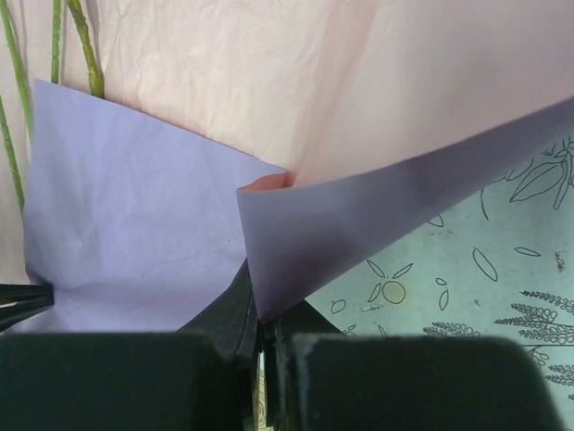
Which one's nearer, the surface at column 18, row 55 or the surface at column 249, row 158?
the surface at column 249, row 158

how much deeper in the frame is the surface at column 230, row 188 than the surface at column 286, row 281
3 inches

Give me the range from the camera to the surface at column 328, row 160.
7 inches

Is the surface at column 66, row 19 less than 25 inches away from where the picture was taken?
yes

